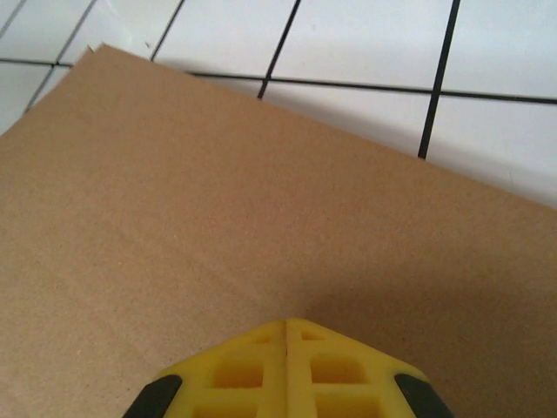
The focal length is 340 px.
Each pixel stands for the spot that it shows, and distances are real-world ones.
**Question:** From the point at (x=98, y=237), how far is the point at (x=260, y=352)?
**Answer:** Around 0.108 m

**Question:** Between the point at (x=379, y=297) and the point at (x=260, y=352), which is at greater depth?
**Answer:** The point at (x=379, y=297)

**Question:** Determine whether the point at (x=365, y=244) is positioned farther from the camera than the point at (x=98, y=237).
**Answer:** No

